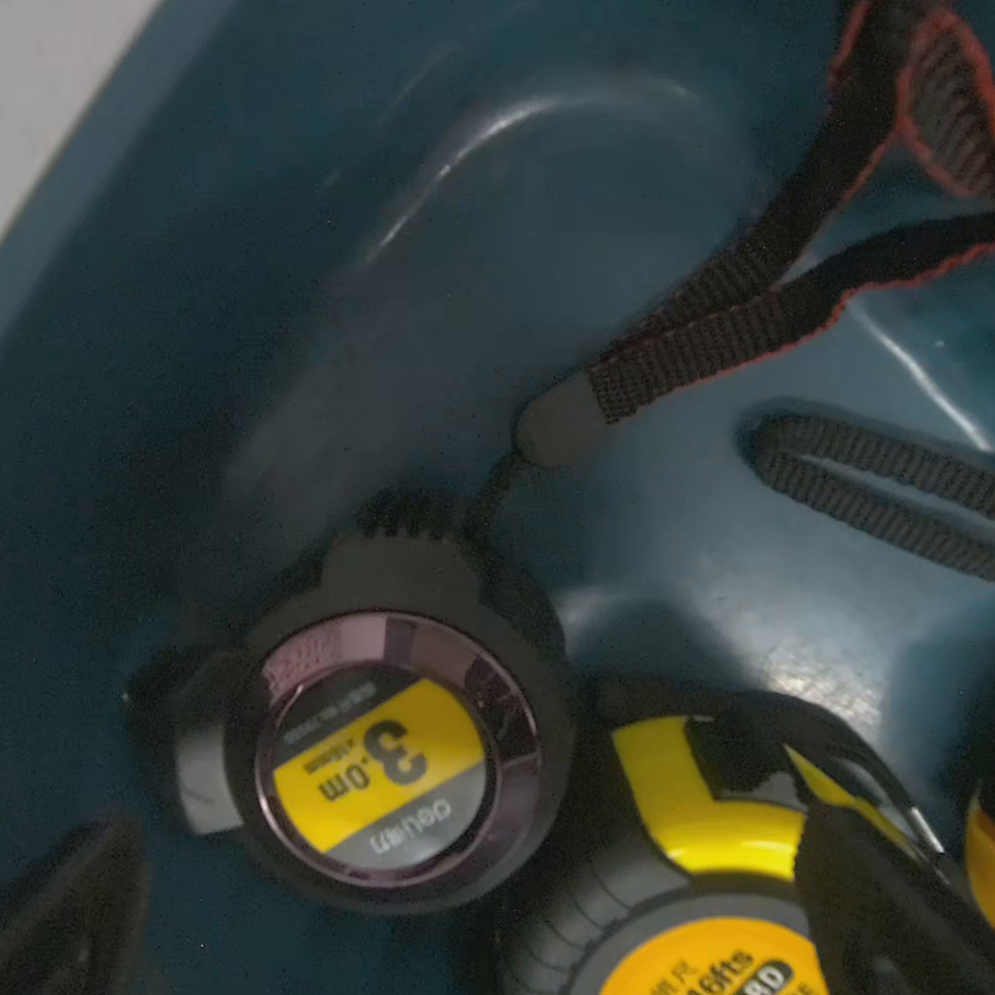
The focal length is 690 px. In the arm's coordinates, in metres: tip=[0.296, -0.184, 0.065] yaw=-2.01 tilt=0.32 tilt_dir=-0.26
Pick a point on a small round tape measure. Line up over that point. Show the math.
Small round tape measure: pixel (367, 736)
Where the gripper would land: (422, 705)
Error right in the image ~ -0.009 m
Error up in the image ~ -0.006 m
Image right, in the arm's axes = (cos(yaw), sin(yaw)) = (cos(-2.01), sin(-2.01)) = (-0.425, -0.905)
Image up, in the arm's axes = (-sin(yaw), cos(yaw)) = (0.905, -0.425)
Move = error right * image right + error up * image up = -0.009 * (-0.425, -0.905) + (-0.006) * (0.905, -0.425) = (-0.002, 0.011) m
Goal = tip + move = (0.296, -0.184) + (-0.002, 0.011) = (0.294, -0.173) m
Distance to move = sqrt((-0.002)**2 + 0.011**2) = 0.011 m
Already lined up (within 0.02 m)? 0.011 < 0.02, so yes
